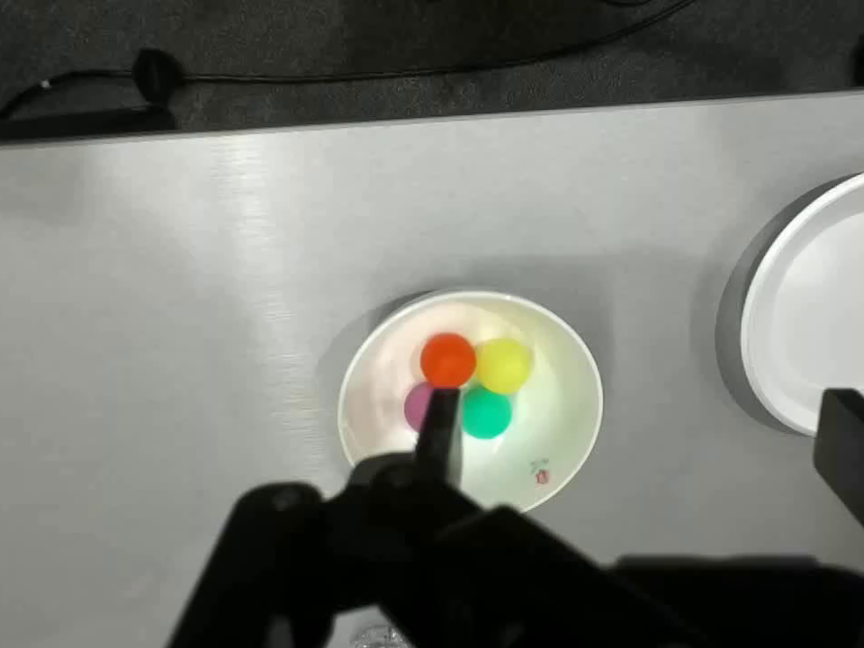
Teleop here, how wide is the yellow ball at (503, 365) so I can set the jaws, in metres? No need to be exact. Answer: 0.04 metres
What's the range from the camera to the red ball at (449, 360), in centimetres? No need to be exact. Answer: 46 centimetres
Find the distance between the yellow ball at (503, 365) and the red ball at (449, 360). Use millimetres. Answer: 38 millimetres
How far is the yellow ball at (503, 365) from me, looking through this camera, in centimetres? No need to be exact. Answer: 46 centimetres
